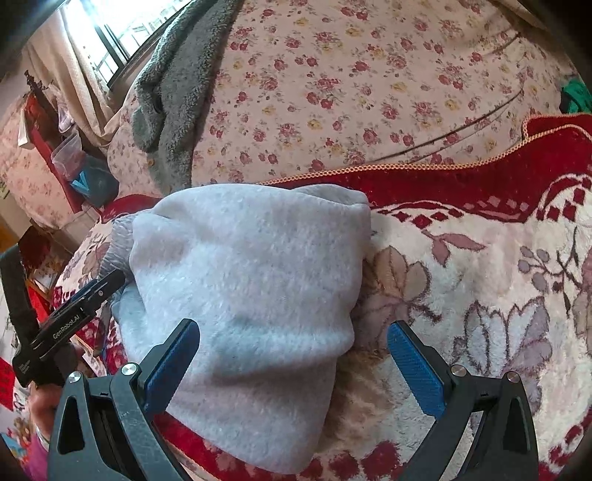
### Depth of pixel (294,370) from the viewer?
0.121m

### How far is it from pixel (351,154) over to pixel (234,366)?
0.372m

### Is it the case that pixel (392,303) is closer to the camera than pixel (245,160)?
yes

